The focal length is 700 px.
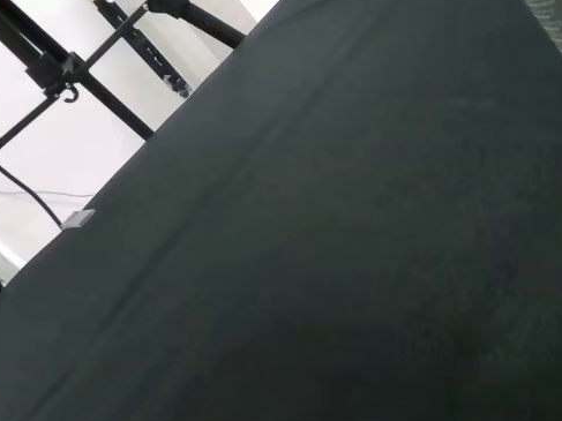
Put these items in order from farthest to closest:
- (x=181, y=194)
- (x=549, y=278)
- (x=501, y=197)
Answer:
(x=181, y=194), (x=501, y=197), (x=549, y=278)

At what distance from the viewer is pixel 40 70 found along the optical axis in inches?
32.08

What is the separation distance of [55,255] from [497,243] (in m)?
0.421

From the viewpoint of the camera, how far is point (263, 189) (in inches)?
14.75

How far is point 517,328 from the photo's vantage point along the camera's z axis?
0.184 m

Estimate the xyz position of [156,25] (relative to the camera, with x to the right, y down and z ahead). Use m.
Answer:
(-0.527, -0.784, 2.996)

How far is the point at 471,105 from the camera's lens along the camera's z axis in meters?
0.291

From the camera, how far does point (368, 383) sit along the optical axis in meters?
0.207

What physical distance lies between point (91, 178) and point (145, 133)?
4.106 feet

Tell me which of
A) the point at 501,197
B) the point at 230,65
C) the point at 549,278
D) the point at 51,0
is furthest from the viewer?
the point at 51,0

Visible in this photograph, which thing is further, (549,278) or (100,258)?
(100,258)

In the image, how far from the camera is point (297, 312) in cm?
26.2

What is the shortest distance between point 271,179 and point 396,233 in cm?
13.3

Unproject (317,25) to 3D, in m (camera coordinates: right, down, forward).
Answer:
(0.030, -0.148, 0.561)

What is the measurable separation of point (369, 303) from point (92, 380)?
164mm

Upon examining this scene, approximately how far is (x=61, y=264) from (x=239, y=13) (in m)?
2.496

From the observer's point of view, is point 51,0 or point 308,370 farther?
point 51,0

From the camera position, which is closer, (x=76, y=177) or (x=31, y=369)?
(x=31, y=369)

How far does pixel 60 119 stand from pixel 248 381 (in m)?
2.142

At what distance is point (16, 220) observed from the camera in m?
2.163

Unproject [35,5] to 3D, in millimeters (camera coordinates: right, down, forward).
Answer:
(-768, -645, 2234)

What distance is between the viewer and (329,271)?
0.879ft

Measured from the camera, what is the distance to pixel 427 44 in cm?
37.6
